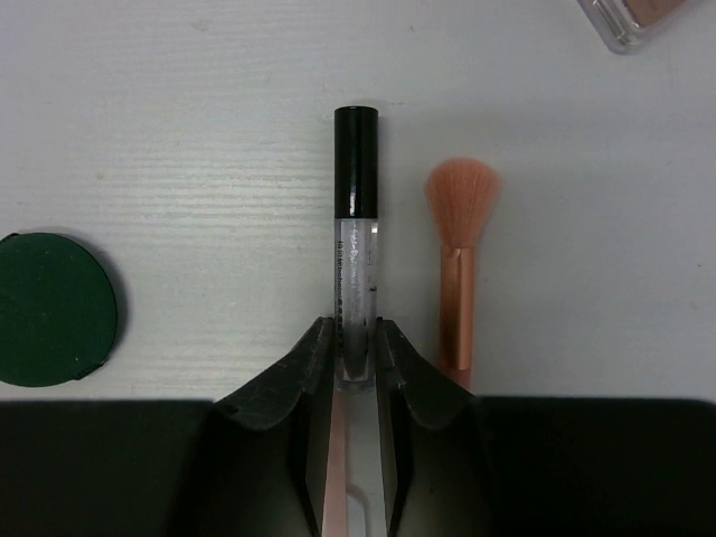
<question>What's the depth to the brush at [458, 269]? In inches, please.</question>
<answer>5.6in</answer>
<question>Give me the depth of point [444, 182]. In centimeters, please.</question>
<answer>13.9cm</answer>
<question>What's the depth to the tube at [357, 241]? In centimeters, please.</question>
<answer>13.7cm</answer>
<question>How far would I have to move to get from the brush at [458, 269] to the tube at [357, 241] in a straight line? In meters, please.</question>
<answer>0.034m</answer>
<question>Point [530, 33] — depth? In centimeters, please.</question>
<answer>14.0cm</answer>
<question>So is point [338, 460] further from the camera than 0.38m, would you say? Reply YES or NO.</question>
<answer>NO</answer>
